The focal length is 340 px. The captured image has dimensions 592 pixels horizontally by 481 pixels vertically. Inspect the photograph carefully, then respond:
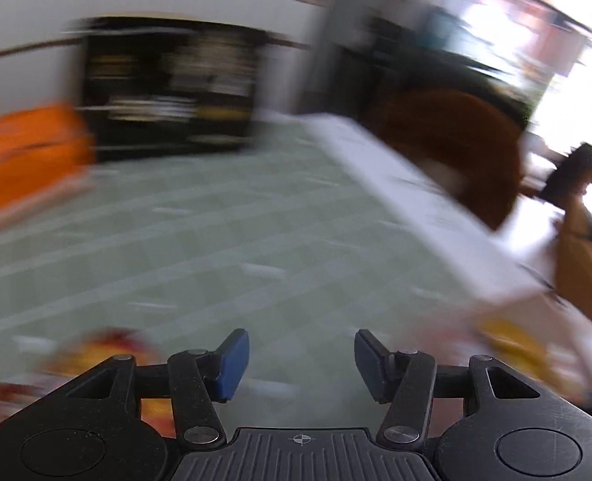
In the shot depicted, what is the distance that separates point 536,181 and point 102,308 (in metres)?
2.144

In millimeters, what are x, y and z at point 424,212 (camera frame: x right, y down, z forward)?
(177, -40, 445)

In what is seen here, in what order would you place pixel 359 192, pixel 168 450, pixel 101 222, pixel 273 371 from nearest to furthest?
pixel 168 450
pixel 273 371
pixel 101 222
pixel 359 192

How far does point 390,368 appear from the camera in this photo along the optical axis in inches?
3.77

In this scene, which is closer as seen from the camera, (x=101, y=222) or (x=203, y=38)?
(x=101, y=222)

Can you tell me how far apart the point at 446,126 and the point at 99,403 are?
1049mm

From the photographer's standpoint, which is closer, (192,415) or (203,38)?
(192,415)

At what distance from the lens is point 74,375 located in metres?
0.169

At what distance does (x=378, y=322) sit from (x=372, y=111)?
2030 millimetres

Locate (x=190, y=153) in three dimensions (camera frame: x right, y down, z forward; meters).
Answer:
(-0.124, -0.102, 0.376)

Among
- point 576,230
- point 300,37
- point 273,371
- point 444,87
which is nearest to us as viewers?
point 273,371

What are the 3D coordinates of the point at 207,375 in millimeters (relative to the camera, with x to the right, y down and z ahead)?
(-25, 38, 88)

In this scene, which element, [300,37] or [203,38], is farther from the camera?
[300,37]

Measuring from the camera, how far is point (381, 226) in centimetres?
38.7

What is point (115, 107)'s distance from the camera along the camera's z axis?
299 mm

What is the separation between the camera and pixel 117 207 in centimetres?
28.4

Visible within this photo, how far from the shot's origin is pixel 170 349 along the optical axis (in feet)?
0.682

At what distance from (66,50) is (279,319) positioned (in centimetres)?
102.5

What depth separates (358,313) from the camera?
281 millimetres

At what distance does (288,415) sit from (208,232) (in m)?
0.172

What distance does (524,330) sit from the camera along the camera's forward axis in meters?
0.283

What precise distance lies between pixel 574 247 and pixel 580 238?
0.074 metres

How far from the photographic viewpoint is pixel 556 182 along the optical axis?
1485 millimetres
